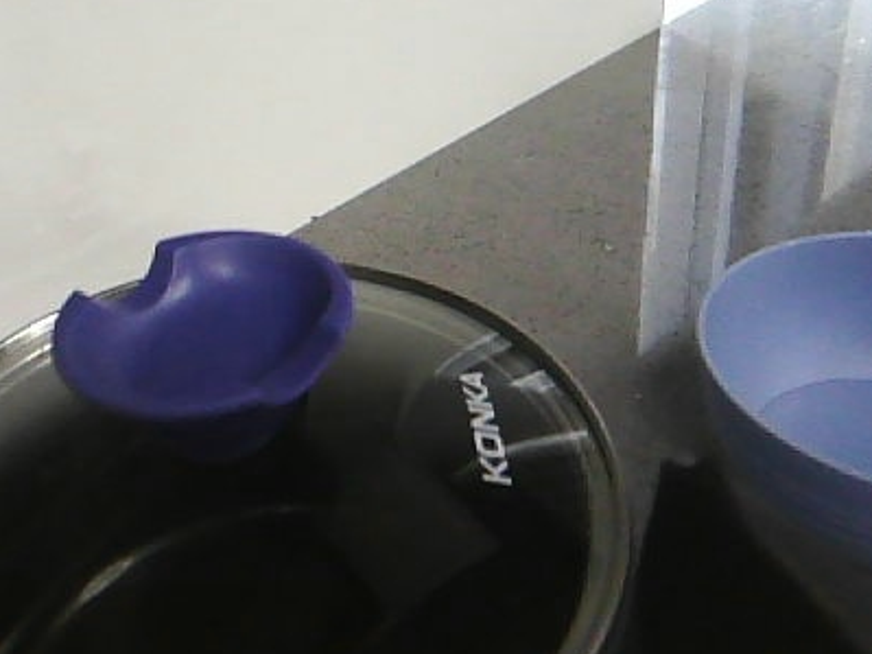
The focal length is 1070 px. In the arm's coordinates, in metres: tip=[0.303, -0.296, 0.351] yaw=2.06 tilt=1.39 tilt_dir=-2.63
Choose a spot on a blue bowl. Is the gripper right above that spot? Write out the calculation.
Blue bowl: pixel (857, 346)
Going straight down, the gripper lands: below the picture
Offset right in the picture: about 0.207 m
Offset up in the picture: about 0.274 m
Picture right, in the arm's axes = (cos(yaw), sin(yaw)) = (cos(2.06), sin(2.06)) = (-0.470, 0.883)
Picture up, in the arm's axes = (-sin(yaw), cos(yaw)) = (-0.883, -0.470)
Move = offset right * picture right + offset up * picture up = 0.207 * (-0.470, 0.883) + 0.274 * (-0.883, -0.470) = (-0.339, 0.054) m
Target = tip + move = (0.303, -0.296) + (-0.339, 0.054) = (-0.036, -0.242) m
Distance to move = sqrt((-0.339)^2 + 0.054^2) = 0.343 m
Lined up (within 0.02 m)? 0.343 >= 0.02, so no
